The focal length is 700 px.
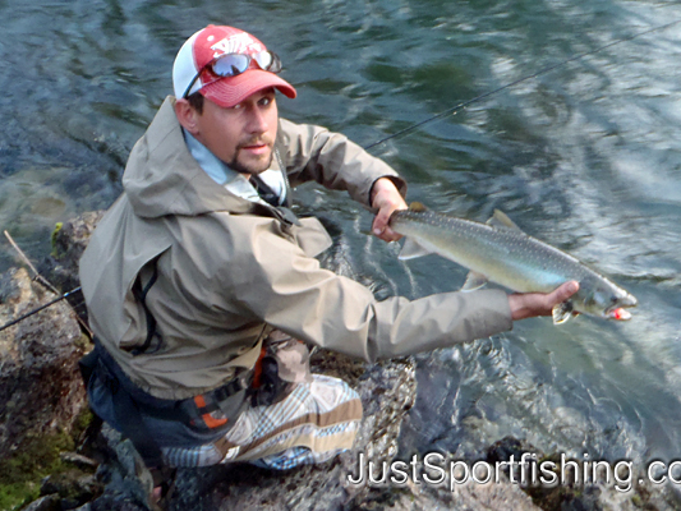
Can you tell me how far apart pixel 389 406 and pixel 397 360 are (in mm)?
408

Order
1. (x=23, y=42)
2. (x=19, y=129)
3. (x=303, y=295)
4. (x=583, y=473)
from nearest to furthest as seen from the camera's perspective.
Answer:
1. (x=303, y=295)
2. (x=583, y=473)
3. (x=19, y=129)
4. (x=23, y=42)

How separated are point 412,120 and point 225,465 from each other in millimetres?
5912

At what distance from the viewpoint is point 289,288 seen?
2.98 m

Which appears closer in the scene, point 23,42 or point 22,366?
point 22,366

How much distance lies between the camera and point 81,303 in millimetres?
5634

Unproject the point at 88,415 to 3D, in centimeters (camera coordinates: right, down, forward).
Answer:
(-178, 113, 497)

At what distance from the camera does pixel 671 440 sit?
16.5 feet

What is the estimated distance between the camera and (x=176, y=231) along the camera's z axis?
119 inches

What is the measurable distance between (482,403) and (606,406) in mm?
957

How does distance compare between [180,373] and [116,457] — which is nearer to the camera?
[180,373]

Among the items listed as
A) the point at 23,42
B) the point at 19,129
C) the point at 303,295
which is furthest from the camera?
the point at 23,42

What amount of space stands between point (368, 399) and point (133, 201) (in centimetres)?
232

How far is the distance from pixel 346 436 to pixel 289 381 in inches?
26.4

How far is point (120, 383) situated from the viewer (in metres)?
3.60

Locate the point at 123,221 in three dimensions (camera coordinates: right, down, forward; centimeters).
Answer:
(-104, -16, 335)

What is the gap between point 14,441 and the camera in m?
4.56

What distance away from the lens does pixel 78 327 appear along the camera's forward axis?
4968 millimetres

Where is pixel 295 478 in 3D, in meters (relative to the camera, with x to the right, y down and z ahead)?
(-0.26, 1.31, 4.10)

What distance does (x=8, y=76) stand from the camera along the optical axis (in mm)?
10645

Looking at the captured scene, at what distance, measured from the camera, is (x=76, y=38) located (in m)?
11.8

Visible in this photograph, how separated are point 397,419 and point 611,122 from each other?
5.86 m

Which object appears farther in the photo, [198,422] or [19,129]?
[19,129]
